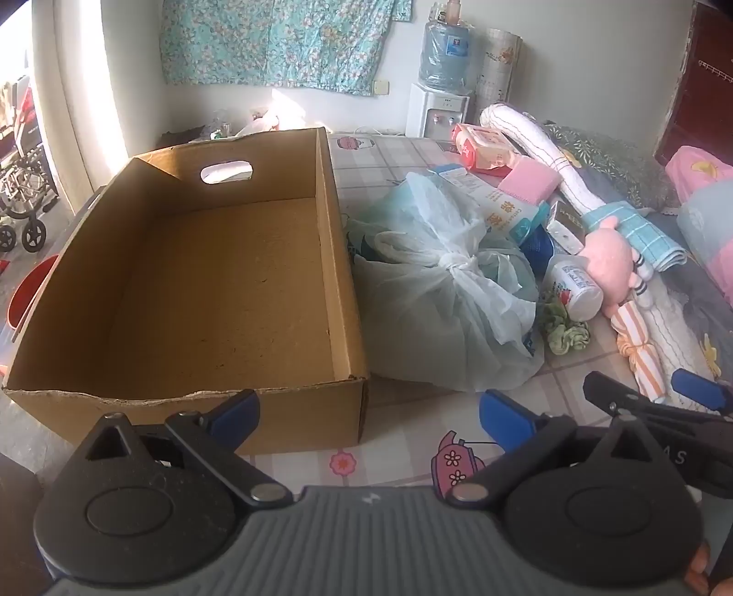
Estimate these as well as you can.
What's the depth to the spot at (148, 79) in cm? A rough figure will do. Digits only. 118
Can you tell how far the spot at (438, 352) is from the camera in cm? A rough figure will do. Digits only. 28
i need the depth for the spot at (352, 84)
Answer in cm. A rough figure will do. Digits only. 162
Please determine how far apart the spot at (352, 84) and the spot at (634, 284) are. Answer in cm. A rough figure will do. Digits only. 183
